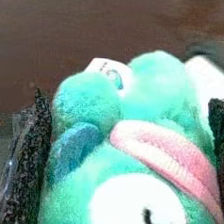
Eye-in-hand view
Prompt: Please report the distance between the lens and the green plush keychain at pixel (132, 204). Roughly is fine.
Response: about 3 in

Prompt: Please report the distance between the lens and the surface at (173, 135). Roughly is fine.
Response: about 4 in

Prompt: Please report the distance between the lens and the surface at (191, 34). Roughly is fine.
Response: about 7 in

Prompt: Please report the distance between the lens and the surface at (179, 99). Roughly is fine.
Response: about 4 in

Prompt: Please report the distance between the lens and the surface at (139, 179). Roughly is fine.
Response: about 4 in

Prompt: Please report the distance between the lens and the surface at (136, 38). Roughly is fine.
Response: about 7 in

